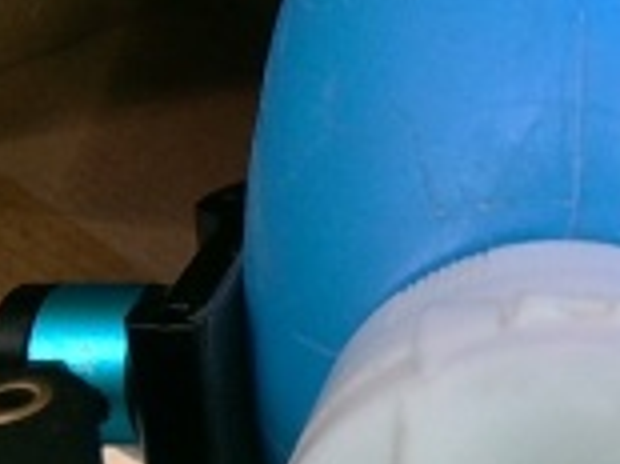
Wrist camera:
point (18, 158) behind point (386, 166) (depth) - 2 in
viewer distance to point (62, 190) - 5 in
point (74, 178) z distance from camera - 5 in
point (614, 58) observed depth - 3 in
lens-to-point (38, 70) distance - 6 in
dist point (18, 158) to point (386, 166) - 3 in
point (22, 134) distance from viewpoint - 5 in
